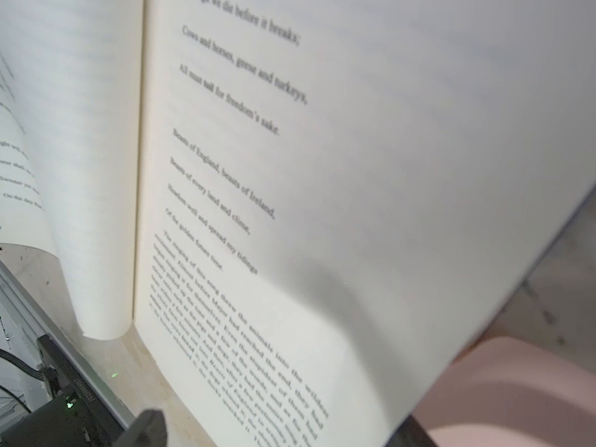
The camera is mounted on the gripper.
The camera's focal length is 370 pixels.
Question: How big is the gap between the gripper tips and the pink sticky note at <550, 414>? I need it in m.
Answer: about 0.064 m

